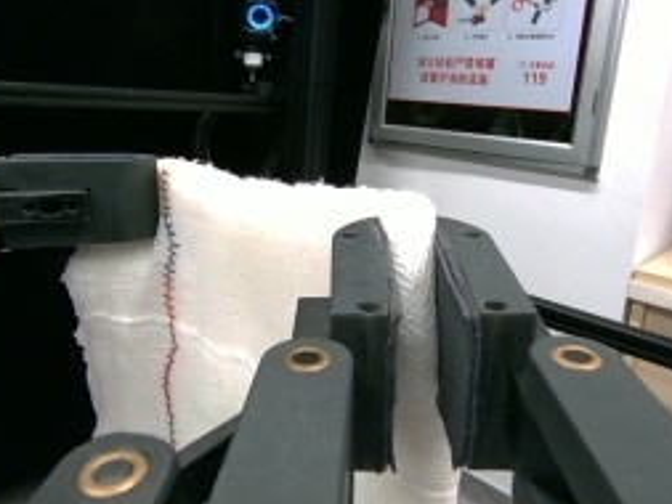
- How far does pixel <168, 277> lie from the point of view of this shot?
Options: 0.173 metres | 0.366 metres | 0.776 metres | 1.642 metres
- 0.173 metres
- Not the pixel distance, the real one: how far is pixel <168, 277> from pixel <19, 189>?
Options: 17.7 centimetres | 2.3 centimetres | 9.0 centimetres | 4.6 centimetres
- 4.6 centimetres
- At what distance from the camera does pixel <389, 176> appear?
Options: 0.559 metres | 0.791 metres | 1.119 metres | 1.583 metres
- 1.583 metres
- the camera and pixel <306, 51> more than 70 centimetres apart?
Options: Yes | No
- Yes
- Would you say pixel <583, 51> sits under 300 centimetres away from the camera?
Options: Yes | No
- Yes
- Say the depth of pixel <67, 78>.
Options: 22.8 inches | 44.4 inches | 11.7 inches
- 44.4 inches
